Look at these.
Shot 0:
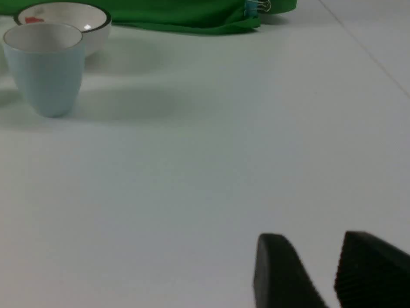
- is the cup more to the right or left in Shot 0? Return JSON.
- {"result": "left"}
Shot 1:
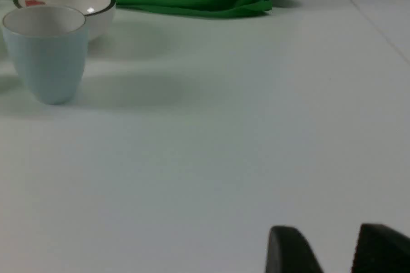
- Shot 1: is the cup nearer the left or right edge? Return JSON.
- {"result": "left"}
